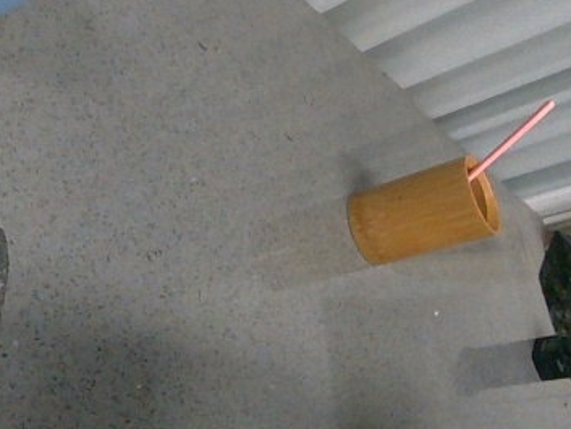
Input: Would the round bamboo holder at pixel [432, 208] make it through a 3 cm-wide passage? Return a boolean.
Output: False
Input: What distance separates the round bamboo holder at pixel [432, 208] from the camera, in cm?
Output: 60 cm.
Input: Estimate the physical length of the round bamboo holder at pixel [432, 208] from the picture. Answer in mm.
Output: 143 mm.
